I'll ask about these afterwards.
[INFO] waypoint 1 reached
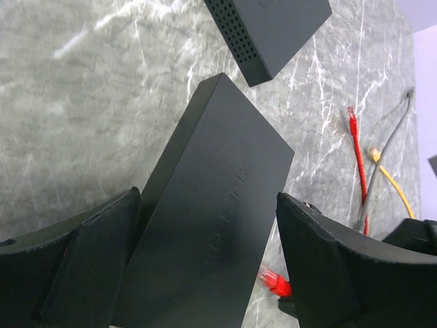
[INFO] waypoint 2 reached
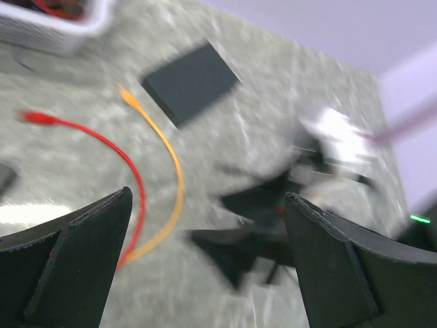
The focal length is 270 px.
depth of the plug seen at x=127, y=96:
41.2 centimeters
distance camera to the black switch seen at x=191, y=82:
44.8 centimeters
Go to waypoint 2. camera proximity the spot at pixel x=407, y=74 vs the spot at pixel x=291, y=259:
the spot at pixel x=291, y=259
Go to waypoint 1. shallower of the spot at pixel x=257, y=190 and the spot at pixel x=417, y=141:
the spot at pixel x=257, y=190
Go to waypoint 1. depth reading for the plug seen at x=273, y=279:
21.6 centimeters
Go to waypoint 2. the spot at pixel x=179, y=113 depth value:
42.2 centimeters
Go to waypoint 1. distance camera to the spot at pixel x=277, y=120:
26.1 centimeters
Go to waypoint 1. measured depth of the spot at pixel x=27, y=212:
12.4 centimeters
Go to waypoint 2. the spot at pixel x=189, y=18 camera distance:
52.2 centimeters
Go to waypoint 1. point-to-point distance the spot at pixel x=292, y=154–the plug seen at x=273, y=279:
10.5 centimeters
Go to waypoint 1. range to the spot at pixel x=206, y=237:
15.8 centimeters
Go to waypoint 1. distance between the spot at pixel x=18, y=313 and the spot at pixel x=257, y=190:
15.1 centimeters
